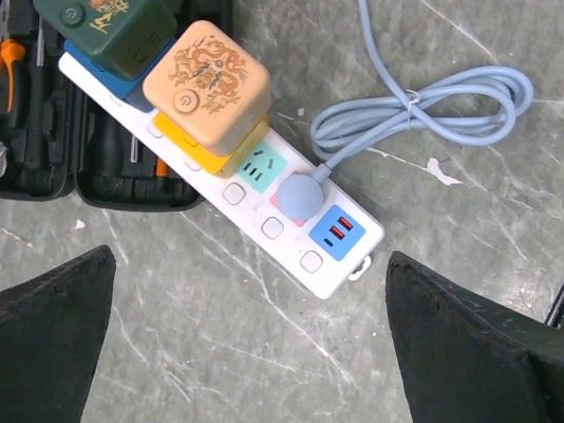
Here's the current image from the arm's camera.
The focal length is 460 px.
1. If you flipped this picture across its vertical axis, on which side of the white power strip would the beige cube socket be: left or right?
right
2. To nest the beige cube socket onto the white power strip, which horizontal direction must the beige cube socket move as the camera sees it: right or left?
right
